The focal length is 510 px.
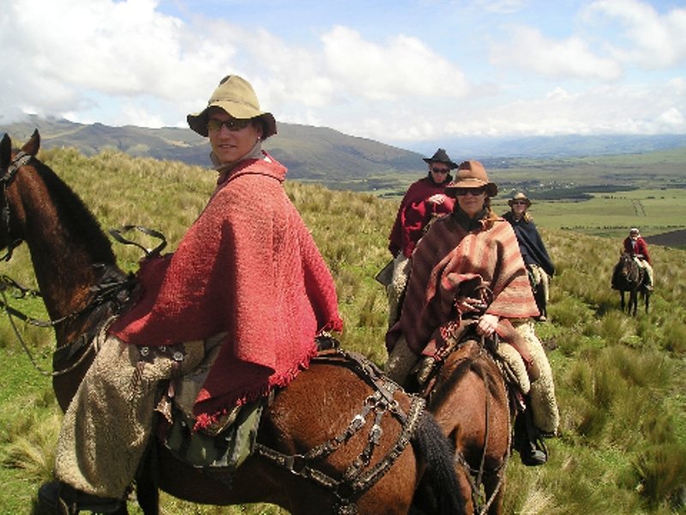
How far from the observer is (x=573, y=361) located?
9102 millimetres

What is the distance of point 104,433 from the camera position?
8.98ft

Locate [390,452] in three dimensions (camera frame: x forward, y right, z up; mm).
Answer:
(2553, 238, -977)

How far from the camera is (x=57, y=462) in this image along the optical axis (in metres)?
2.80

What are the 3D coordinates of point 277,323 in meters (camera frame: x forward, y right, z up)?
(2.52, -0.32, -0.32)

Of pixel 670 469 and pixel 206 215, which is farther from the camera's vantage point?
pixel 670 469

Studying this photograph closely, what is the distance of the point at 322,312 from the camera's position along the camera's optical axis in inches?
119

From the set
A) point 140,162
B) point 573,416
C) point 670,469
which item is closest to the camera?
point 670,469

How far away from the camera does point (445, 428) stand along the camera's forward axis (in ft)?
11.0

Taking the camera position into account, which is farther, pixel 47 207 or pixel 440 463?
pixel 47 207

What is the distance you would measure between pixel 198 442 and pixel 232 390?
366 mm

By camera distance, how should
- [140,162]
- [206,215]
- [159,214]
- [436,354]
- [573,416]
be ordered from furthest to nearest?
[140,162], [159,214], [573,416], [436,354], [206,215]

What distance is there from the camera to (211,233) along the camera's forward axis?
2.35 m

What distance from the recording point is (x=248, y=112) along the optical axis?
2.52 m

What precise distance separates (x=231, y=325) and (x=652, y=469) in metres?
5.45

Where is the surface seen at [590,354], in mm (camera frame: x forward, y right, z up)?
(9133, 4435, -1745)

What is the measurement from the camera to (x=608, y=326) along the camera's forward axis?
1085cm

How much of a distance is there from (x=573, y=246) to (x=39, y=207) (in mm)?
22335

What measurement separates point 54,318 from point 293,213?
6.14ft

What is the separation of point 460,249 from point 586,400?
433 centimetres

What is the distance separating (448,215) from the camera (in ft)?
15.9

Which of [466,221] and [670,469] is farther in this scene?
[670,469]

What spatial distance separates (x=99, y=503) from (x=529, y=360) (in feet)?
11.0
